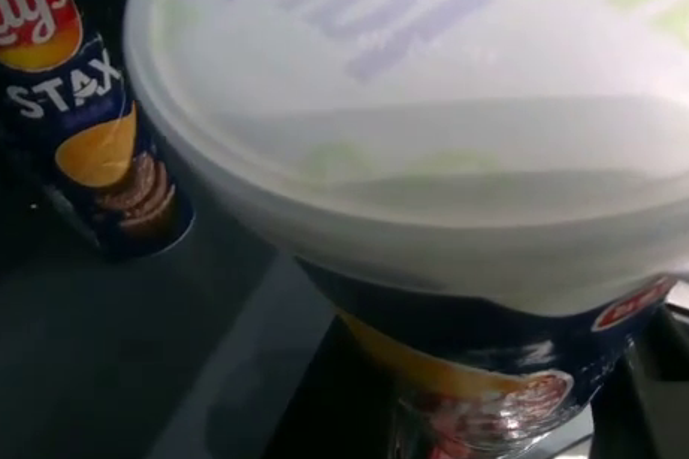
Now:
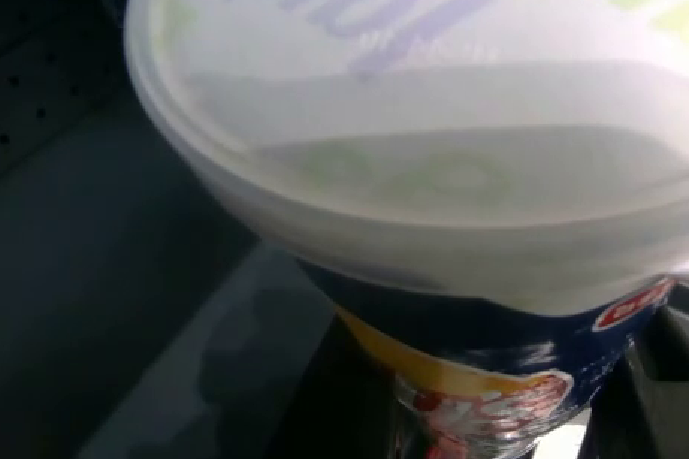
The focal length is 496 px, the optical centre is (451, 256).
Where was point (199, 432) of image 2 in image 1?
out of view
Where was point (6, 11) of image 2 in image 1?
out of view
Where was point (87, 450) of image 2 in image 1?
out of view
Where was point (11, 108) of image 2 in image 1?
out of view
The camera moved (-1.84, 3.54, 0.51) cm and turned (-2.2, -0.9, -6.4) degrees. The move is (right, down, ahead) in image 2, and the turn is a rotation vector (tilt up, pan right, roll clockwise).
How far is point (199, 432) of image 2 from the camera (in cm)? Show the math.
In image 1: out of view, so can't triangulate
Estimated depth ≈ 22.5 cm
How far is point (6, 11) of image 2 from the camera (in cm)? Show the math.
In image 1: out of view, so can't triangulate
Estimated depth ≈ 25.9 cm
